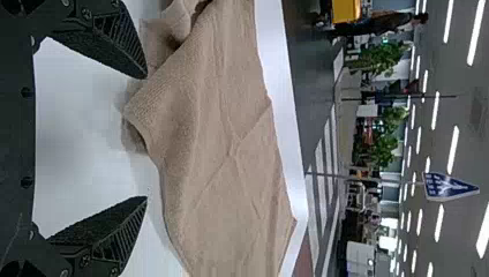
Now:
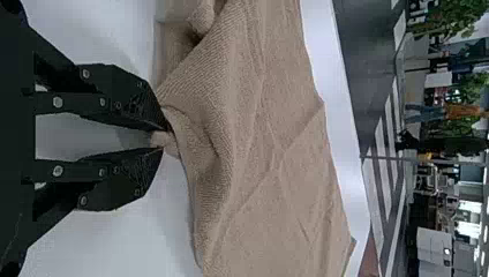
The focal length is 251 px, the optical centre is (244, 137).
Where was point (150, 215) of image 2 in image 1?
[146, 161]
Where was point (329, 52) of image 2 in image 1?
[280, 67]
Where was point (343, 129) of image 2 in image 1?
[288, 131]
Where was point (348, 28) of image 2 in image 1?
[297, 56]
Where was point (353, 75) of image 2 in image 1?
[299, 98]
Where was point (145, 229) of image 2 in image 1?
[142, 171]
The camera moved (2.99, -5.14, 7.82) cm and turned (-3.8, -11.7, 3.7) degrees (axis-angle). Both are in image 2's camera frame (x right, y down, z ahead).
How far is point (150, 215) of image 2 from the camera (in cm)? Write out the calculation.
In image 1: (146, 161)
Lens distortion: small
Without the rotation = (146, 161) rotated by (3.8, 11.7, -3.7) degrees = (203, 148)
Shift in y = 148 - 215 = -67 px
Pixels from centre = 148 - 137 = 11 px
Depth = (focal length · move down - pixels from centre · move ahead) / shift = (251 · (-5.14) - 11 · 7.82) / (-67) = (-1290.14 - 86.02) / (-67) = -1376.16 / (-67) = 20.5 cm
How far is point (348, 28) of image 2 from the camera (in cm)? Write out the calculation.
In image 1: (297, 56)
Lens distortion: small
Without the rotation = (297, 56) rotated by (3.8, 11.7, -3.7) degrees = (349, 26)
Shift in y = 26 - 28 = -2 px, too small to triangulate
Depth by eye ≈ 293.3 cm
